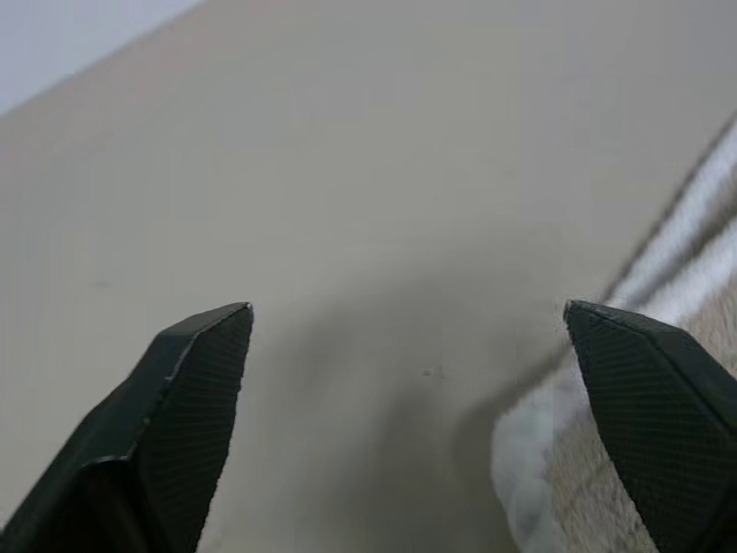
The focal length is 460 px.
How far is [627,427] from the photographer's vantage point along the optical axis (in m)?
0.08

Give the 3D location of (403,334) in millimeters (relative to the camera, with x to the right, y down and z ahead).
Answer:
(12, 19, 154)

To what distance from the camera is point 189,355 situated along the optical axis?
71 millimetres

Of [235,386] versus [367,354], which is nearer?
[235,386]

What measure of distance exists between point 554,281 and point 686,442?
0.09m

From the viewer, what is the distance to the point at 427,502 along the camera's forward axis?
12.1 centimetres

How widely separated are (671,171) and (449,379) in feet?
0.36

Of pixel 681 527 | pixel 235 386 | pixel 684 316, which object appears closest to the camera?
pixel 681 527

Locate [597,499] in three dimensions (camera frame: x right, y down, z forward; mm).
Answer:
(54, 52, 106)

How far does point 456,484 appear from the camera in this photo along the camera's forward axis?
12.2 centimetres

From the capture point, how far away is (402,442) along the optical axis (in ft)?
0.44

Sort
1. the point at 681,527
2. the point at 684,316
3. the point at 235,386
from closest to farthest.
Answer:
1. the point at 681,527
2. the point at 235,386
3. the point at 684,316

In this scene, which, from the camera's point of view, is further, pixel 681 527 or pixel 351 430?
pixel 351 430

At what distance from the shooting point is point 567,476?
0.11 m

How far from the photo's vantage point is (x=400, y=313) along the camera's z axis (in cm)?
15.9

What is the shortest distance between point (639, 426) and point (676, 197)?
0.11 metres

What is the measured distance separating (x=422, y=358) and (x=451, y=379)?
0.01 metres

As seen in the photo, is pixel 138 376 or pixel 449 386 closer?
pixel 138 376

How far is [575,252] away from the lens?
0.497 ft

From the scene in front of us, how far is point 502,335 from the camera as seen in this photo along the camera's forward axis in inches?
5.63

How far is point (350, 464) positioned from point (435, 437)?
0.03 metres

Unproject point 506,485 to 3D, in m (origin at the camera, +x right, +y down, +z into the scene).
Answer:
(0.035, 0.053, 0.116)

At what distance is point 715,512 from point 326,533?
89 millimetres
